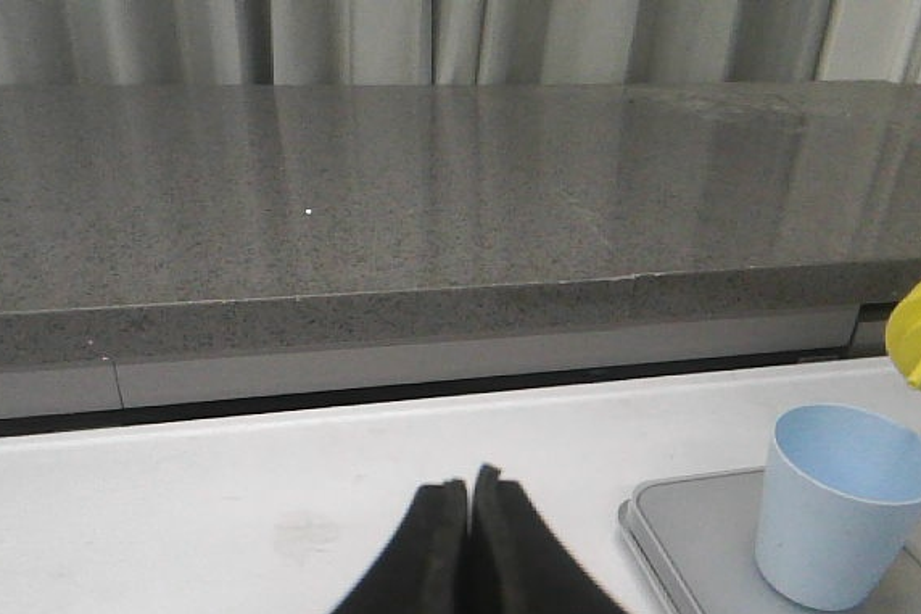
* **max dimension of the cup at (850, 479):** 10.1 centimetres.
